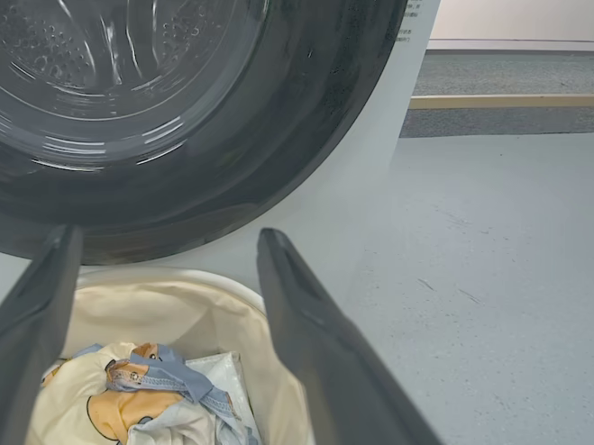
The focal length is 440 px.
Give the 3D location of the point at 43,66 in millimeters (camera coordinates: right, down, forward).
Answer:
(-226, -142, 357)

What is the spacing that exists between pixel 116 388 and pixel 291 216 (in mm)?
250

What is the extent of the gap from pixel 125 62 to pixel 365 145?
0.25 meters

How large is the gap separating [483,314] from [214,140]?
1.940ft

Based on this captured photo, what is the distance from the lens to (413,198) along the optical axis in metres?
1.04

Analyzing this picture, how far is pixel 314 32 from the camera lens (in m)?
0.35

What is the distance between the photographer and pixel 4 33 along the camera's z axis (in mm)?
331

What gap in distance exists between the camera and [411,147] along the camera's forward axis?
121.1 centimetres

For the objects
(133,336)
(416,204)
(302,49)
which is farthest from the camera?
(416,204)

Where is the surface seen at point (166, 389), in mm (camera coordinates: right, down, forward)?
(-115, 149, 392)

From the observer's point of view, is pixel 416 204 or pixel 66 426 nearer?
pixel 66 426

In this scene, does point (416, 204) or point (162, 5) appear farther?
point (416, 204)

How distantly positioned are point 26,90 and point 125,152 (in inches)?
4.27

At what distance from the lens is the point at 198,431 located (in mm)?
392

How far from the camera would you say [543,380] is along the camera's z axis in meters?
0.73

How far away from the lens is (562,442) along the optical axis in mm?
657

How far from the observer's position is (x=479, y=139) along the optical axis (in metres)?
1.29
